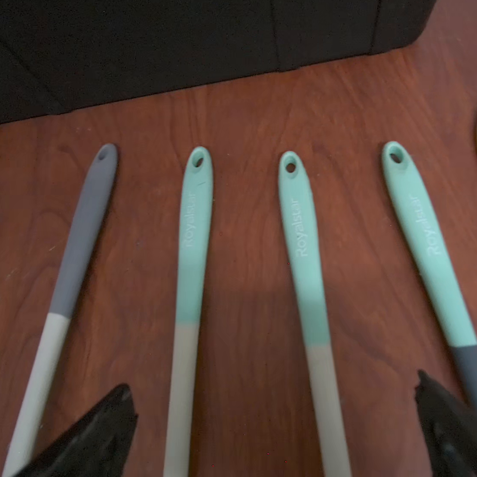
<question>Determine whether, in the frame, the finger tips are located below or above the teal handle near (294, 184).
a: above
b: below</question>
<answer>b: below</answer>
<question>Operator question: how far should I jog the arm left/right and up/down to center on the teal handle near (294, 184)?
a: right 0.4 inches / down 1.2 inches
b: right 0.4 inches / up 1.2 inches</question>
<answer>b: right 0.4 inches / up 1.2 inches</answer>
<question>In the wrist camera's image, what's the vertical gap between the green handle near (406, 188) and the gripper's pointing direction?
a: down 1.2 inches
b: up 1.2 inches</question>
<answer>b: up 1.2 inches</answer>
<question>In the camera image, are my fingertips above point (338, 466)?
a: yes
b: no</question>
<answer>a: yes</answer>
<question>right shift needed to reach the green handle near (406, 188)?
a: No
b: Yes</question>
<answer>b: Yes</answer>
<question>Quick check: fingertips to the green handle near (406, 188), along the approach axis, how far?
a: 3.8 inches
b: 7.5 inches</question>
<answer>a: 3.8 inches</answer>
